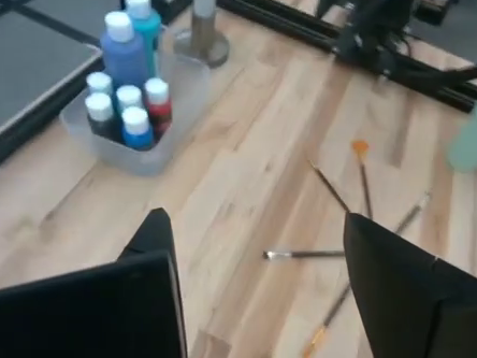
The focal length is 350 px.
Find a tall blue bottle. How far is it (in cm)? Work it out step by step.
Location: (119, 41)
Endpoints: (114, 12), (130, 83)
Apparent size = sqrt((130 - 114)^2 + (83 - 12)^2) = 73 px
Physical size ≈ 8.2 cm
Distance = focal length * physical size / apparent size = 350 * 8.2 / 73 = 39.3 cm
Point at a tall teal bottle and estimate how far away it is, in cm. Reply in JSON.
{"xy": [146, 19], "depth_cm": 42.9}
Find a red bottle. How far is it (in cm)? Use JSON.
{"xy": [158, 100], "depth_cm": 43.0}
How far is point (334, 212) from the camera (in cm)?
49.0
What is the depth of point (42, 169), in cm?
43.9
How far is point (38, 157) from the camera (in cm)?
44.8
